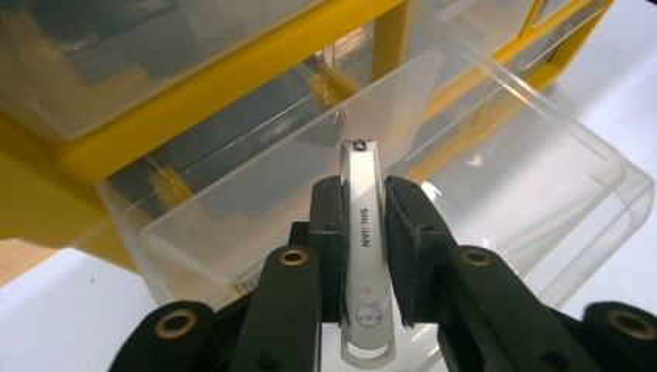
The white nail clipper seen at (x=364, y=256) sits 3.4 inches from the camera.
Straight-line distance, point (x=81, y=113) to the white nail clipper seen at (x=364, y=256): 2.9 inches.
From the viewpoint of this photo, point (x=84, y=95) is 2.9 inches away.
Given point (x=81, y=113) and point (x=558, y=275), the farther one from the lens is point (x=558, y=275).
Weighing point (x=488, y=151) against point (x=24, y=132) for camera distance, the nearer is point (x=24, y=132).
The estimated depth of point (x=182, y=65) from the camera is 3.2 inches.
The distance between the lens and point (x=230, y=78) is 3.6 inches.
